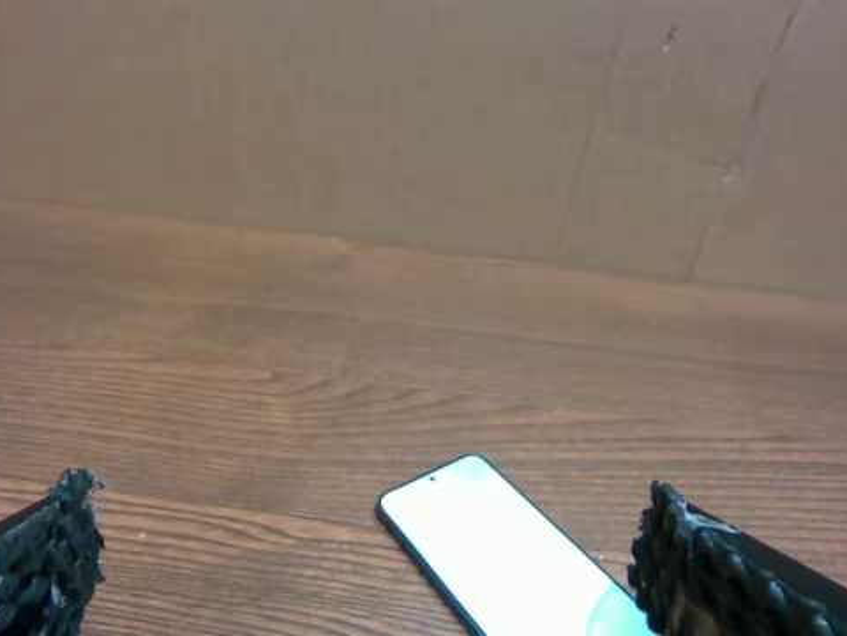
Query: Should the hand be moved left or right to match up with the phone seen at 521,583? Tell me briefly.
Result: Relative to the gripper, the phone seen at 521,583 is on the right.
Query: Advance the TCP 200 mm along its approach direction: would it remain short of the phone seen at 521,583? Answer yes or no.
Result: No.
